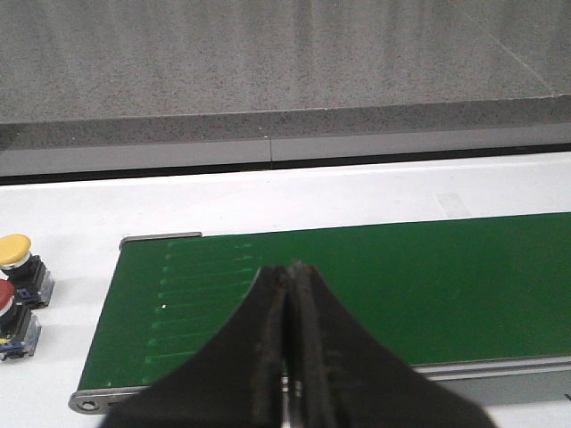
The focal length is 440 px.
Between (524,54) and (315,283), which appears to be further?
(524,54)

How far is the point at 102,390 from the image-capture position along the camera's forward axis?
31.6 cm

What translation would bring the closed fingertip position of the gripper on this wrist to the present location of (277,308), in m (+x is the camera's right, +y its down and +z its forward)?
(-0.001, -0.011, -0.029)

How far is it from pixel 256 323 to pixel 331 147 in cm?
54.9

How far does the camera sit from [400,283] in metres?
0.380

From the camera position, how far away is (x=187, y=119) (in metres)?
0.566

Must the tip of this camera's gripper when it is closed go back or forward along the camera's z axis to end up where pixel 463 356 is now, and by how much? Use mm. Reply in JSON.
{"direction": "forward", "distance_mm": 213}

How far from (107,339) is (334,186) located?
34.5cm

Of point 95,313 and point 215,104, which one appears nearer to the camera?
point 95,313

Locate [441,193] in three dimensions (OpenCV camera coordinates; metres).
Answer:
(0.203, -0.003, 0.578)

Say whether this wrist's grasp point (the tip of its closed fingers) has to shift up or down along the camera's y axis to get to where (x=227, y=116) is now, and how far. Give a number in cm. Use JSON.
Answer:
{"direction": "up", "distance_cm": 13.6}

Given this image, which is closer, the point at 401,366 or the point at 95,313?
the point at 401,366

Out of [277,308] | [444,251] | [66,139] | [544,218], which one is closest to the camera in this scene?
[277,308]

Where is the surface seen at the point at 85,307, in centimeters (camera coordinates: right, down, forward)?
(-20.6, 11.4, 45.4)

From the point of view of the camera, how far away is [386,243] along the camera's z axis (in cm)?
41.6

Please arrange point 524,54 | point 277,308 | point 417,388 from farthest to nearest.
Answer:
point 524,54
point 277,308
point 417,388

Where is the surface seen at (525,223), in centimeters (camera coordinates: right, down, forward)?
(23.3, 2.7, 43.2)

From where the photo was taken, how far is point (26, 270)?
42.8 centimetres

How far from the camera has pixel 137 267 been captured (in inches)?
15.91

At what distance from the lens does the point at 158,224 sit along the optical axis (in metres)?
0.544

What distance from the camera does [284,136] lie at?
1.948 ft

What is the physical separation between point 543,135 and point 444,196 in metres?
0.178

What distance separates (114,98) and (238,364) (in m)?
0.599

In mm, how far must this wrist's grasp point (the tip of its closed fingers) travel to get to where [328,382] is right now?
56

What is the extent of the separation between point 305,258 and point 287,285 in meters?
0.311

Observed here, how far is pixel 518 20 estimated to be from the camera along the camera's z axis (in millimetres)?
793

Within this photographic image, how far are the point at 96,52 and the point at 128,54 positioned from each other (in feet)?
0.186
